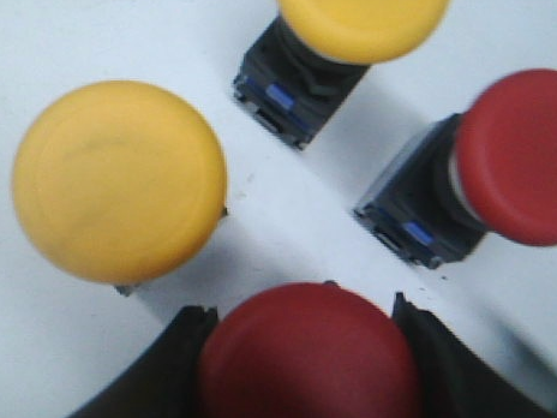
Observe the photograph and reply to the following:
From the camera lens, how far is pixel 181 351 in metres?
0.094

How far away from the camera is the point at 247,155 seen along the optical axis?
189mm

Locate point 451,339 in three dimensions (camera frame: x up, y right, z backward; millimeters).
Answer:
(-22, 29, -97)

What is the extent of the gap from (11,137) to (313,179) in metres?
0.092

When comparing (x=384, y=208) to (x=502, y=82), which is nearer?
(x=502, y=82)

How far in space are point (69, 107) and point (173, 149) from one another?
20 millimetres

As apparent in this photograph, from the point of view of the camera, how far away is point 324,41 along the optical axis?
0.119m

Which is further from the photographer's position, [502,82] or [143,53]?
[143,53]

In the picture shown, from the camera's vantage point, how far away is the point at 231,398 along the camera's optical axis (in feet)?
0.312

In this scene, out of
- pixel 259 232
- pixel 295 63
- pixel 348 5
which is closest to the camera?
pixel 348 5

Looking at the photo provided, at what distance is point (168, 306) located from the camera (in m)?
0.180

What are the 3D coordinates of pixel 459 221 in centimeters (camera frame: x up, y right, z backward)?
(-0.3, 4.7, -15.1)

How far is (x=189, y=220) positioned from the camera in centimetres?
11.0

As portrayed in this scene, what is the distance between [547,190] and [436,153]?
3.9 cm

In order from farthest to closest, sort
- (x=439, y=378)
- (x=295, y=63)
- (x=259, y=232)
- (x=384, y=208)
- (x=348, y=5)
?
(x=259, y=232) → (x=384, y=208) → (x=295, y=63) → (x=348, y=5) → (x=439, y=378)

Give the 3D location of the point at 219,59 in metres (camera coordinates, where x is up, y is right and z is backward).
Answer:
(0.048, -0.019, -0.192)

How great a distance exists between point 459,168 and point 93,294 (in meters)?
0.113

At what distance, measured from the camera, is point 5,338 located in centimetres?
17.2

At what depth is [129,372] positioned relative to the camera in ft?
0.289

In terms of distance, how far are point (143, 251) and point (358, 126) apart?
10.8 centimetres

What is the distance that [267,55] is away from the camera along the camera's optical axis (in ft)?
0.499

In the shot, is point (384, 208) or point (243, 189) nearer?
point (384, 208)

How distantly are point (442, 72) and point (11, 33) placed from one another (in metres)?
0.138
